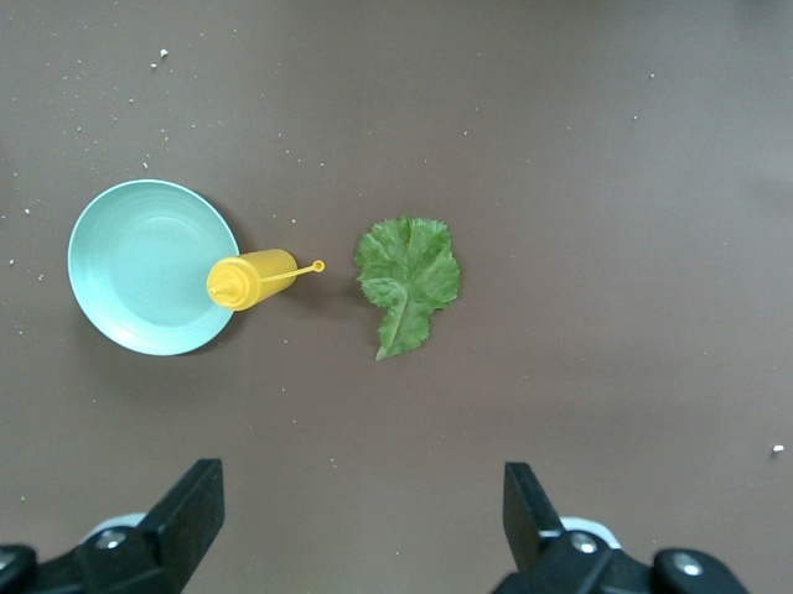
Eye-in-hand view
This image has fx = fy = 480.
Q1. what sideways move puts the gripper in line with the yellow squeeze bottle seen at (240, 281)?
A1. Left by 0.121 meters

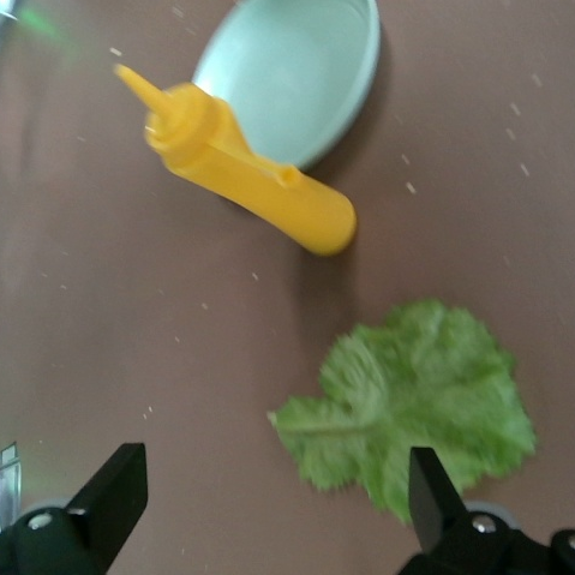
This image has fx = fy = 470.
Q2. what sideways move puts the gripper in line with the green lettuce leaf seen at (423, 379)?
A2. Right by 0.076 meters

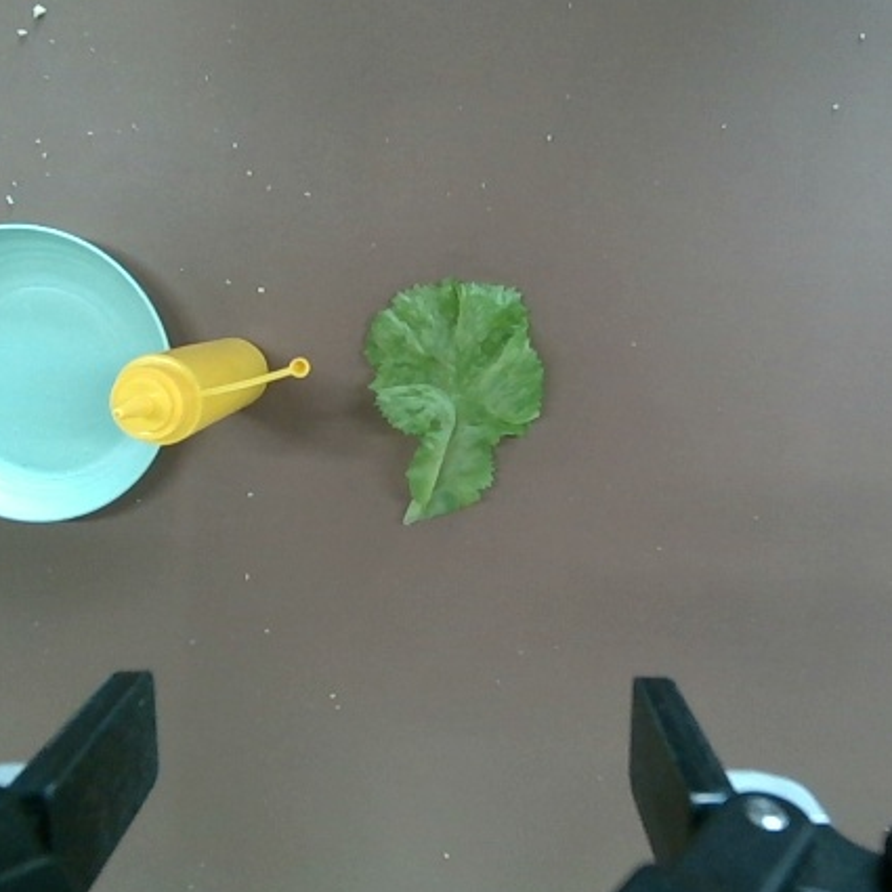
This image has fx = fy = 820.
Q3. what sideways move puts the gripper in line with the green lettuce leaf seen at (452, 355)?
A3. Right by 0.013 meters

